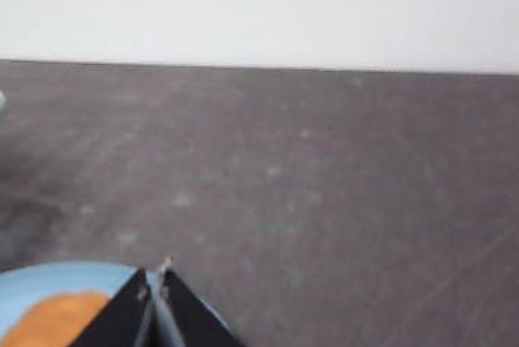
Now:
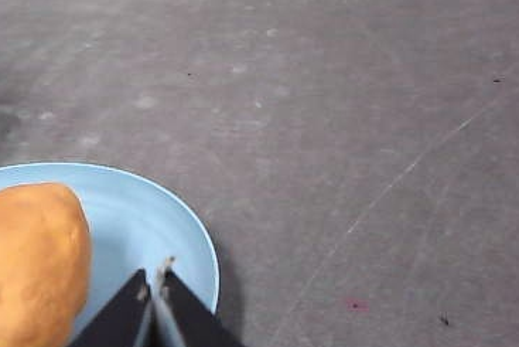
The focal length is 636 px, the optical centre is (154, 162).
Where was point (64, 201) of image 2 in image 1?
hidden
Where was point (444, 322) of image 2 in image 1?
out of view
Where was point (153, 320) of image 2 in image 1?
on the gripper
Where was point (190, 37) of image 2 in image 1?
[226, 135]
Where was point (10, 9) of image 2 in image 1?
[56, 97]
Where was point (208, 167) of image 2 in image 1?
[242, 273]
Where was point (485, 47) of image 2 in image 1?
[517, 162]
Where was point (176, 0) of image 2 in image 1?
[214, 96]
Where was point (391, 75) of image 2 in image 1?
[423, 186]
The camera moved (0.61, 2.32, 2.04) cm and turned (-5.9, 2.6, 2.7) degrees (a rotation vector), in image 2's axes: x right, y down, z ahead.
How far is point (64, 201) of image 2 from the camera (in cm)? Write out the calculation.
In image 1: hidden, so can't triangulate
Depth by eye ≈ 28.5 cm
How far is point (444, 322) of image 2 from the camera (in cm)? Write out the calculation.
In image 1: out of view, so can't triangulate
Depth by eye ≈ 27.8 cm
